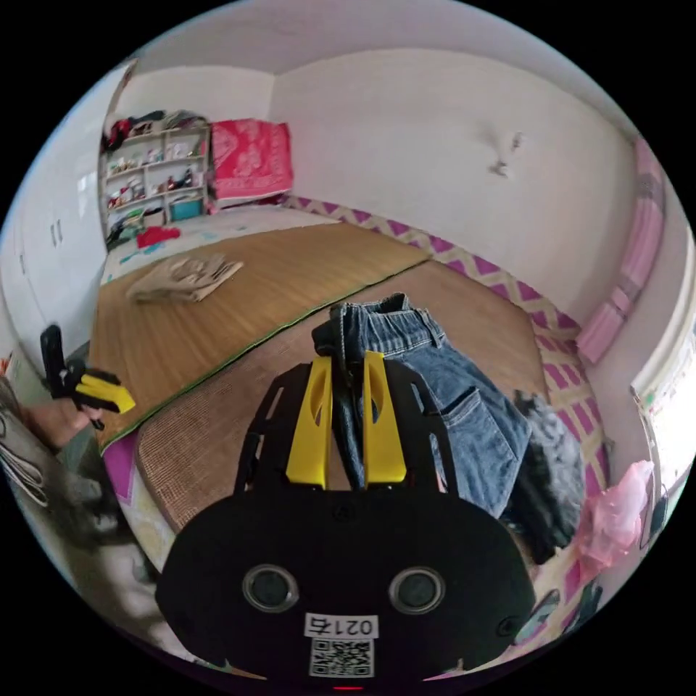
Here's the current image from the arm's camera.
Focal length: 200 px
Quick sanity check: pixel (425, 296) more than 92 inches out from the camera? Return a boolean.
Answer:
false
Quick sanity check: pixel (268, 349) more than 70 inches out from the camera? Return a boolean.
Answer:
false
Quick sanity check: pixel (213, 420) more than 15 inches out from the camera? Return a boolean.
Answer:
true
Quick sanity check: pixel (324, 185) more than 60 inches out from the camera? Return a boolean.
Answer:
true
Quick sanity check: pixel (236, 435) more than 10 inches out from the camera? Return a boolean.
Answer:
true
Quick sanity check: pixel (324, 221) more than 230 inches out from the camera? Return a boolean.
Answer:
false
